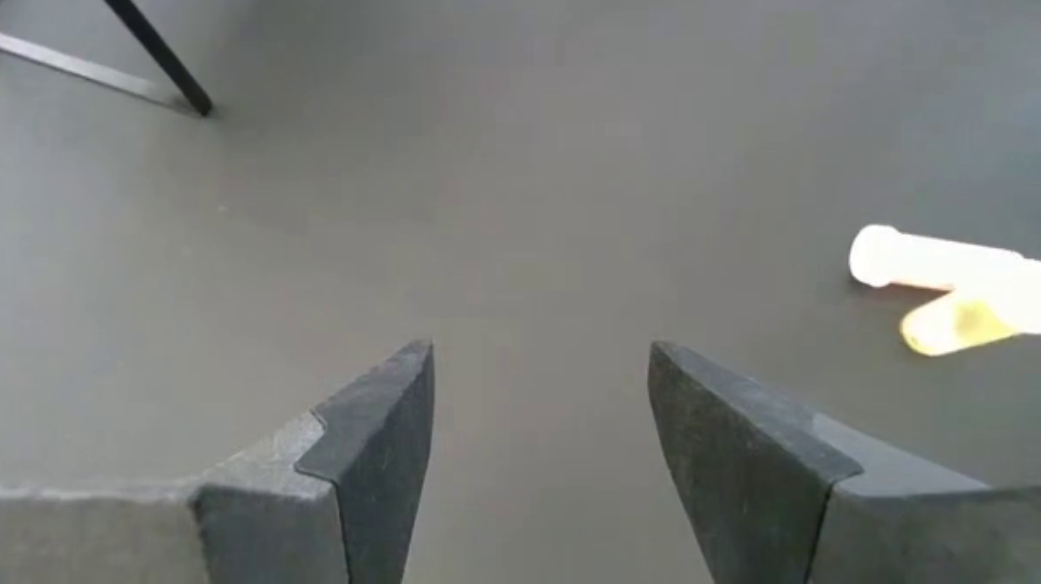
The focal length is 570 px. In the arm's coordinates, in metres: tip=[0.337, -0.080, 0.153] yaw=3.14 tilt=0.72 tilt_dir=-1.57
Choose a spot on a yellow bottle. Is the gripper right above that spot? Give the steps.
Yellow bottle: pixel (984, 313)
Spot straight below the gripper: (511, 445)
Offset right in the picture ≈ 0.184 m
Offset up in the picture ≈ 0.043 m
Picture right, in the arm's axes = (cos(yaw), sin(yaw)) = (cos(3.14), sin(3.14)) = (-1.000, 0.002)
Picture up, in the arm's axes = (-sin(yaw), cos(yaw)) = (-0.002, -1.000)
Move = offset right × picture right + offset up × picture up = 0.184 × (-1.000, 0.002) + 0.043 × (-0.002, -1.000) = (-0.184, -0.043) m
New position = tip + move = (0.337, -0.080) + (-0.184, -0.043) = (0.153, -0.123) m
Distance to move = √((-0.184)² + (-0.043)²) = 0.189 m
Lined up (within 0.02 m)? 0.189 ≥ 0.02, so no
